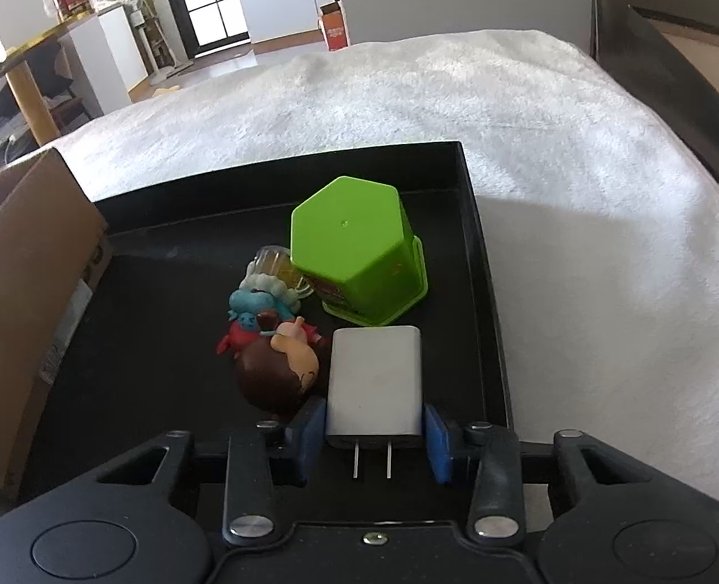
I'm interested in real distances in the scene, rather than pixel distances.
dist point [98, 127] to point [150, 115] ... 154 mm
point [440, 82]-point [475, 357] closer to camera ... Point [475, 357]
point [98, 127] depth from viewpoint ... 586 mm
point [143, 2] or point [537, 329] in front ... Point [537, 329]
